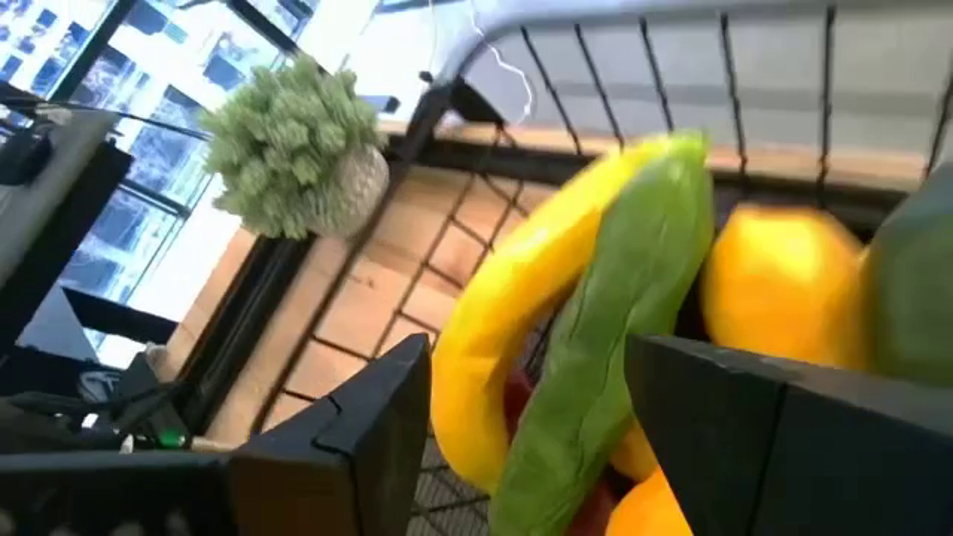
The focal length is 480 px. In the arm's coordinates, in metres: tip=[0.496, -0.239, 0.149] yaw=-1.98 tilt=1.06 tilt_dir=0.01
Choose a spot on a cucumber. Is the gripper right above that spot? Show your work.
Cucumber: at (611, 322)
Spot straight below the gripper: (710, 458)
Offset right in the image ≈ 0.002 m
Offset up in the image ≈ 0.025 m
Image right, in the arm's axes = (cos(yaw), sin(yaw)) = (cos(-1.98), sin(-1.98)) = (-0.398, -0.917)
Image up, in the arm's axes = (-sin(yaw), cos(yaw)) = (0.917, -0.398)
Move = offset right * image right + offset up * image up = 0.002 * (-0.398, -0.917) + 0.025 * (0.917, -0.398) = (0.022, -0.012) m
New position = tip + move = (0.496, -0.239) + (0.022, -0.012) = (0.518, -0.251) m
Distance to move = sqrt(0.022^2 + (-0.012)^2) = 0.025 m
Lined up (within 0.02 m)? 0.025 >= 0.02, so no
